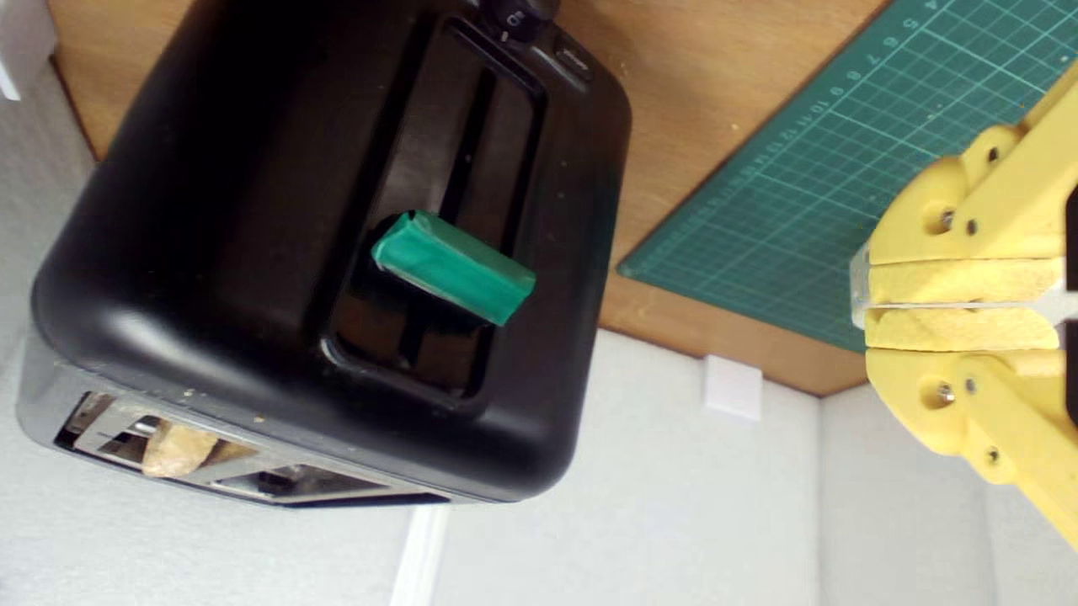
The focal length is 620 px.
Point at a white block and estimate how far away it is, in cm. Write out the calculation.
Location: (731, 377)
Opposite edges: (704, 380), (760, 395)
Apparent size = sqrt((760 - 704)**2 + (395 - 380)**2) = 58 px
Physical size ~ 7.3 cm
Distance from the camera = focal length * physical size / apparent size = 620 * 7.3 / 58 = 78.0 cm
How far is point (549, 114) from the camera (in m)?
0.322
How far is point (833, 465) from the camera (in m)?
0.725
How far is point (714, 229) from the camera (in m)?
0.536
